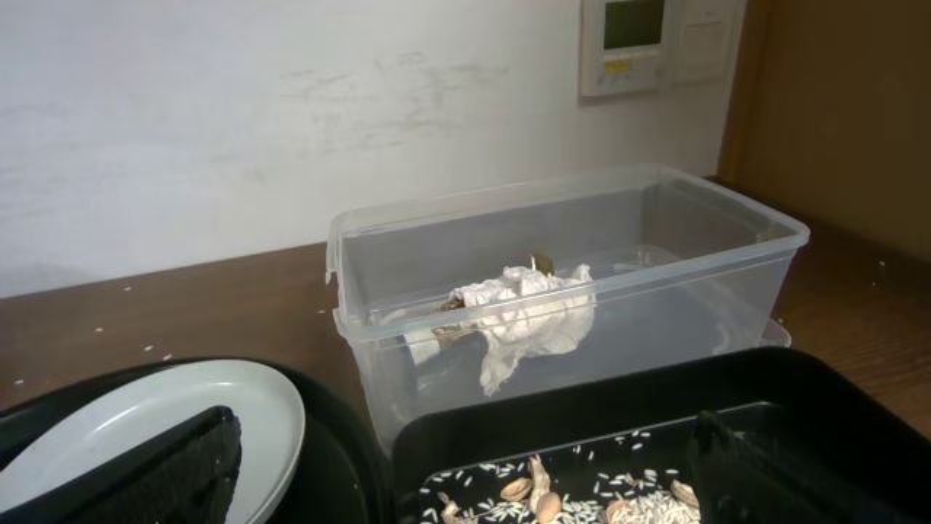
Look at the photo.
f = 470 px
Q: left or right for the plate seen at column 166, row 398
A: To center on the plate seen at column 166, row 398, the arm must translate left.
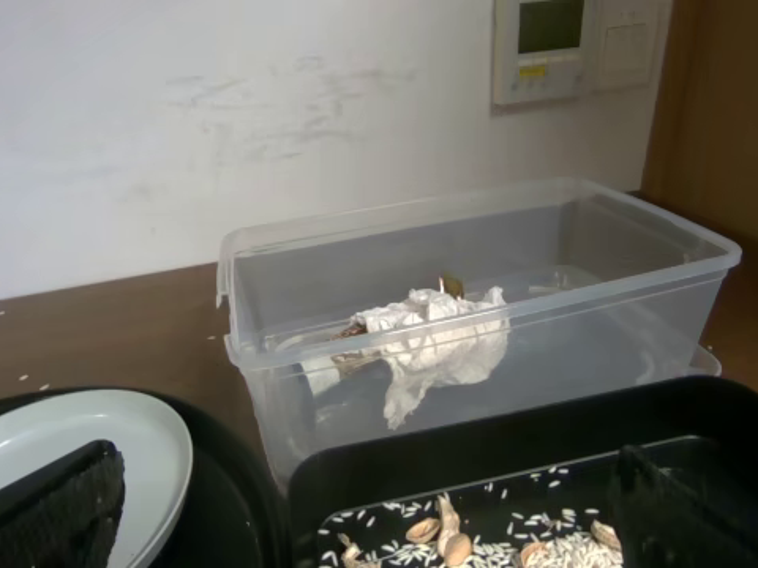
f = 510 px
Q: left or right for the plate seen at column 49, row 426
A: To center on the plate seen at column 49, row 426, the arm must translate left.
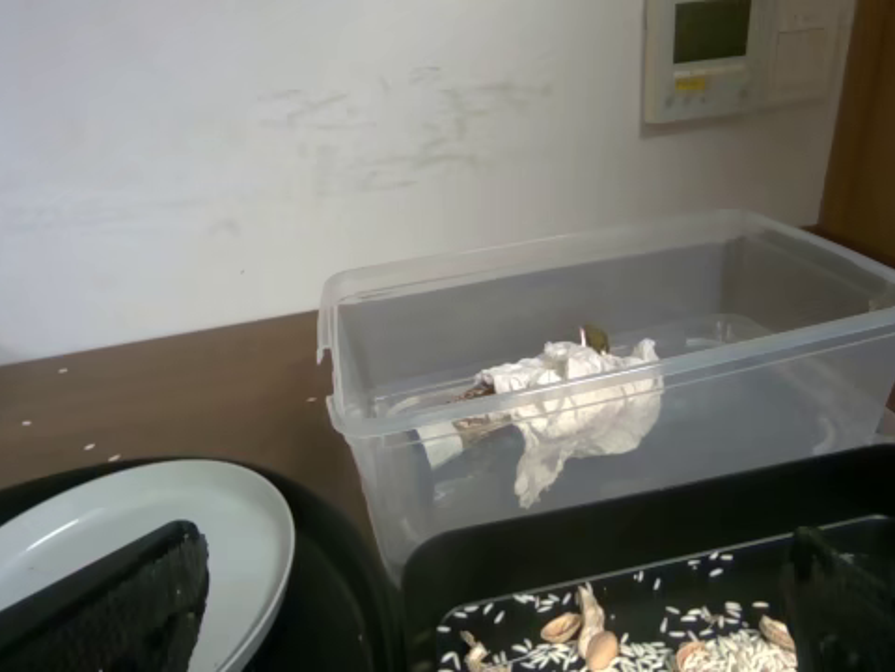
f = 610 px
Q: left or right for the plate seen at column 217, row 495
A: To center on the plate seen at column 217, row 495, the arm must translate left.
